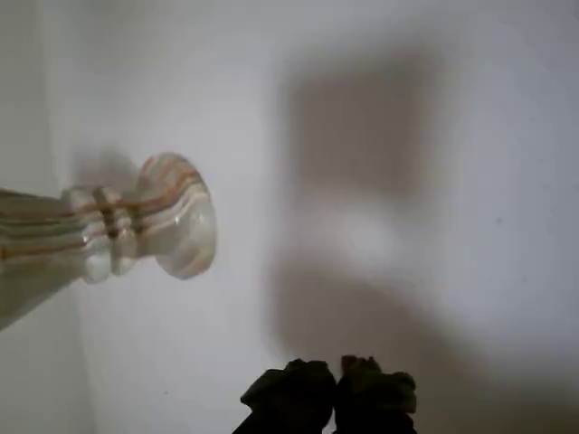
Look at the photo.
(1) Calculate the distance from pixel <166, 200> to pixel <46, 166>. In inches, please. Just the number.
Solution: 7.7
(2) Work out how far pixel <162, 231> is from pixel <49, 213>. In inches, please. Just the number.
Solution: 1.4
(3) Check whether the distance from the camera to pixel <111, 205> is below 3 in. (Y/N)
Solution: N.
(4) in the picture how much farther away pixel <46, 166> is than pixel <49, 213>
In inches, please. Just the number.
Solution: 6.0
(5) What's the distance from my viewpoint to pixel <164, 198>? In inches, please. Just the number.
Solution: 4.9
